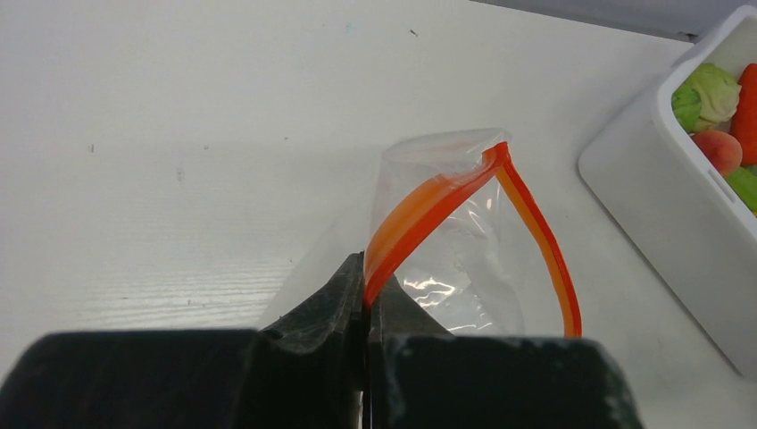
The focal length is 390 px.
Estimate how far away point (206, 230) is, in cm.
34.5
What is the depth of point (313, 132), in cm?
40.5
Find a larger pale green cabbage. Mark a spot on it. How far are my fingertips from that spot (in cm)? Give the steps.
Where the fingertips would meet: at (371, 262), depth ≈ 14.9 cm
Larger pale green cabbage: at (716, 85), depth ≈ 50.8 cm
Ahead = object depth - fingertip depth = 50.8 - 14.9 = 35.9 cm
Right of the fingertips ≈ 44.6 cm
Down from the fingertips ≈ -19.4 cm
Total distance = √(ahead² + right² + down²) = √(35.9² + 44.6² + (-19.4)²) = 60.5 cm
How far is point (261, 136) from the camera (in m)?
0.386
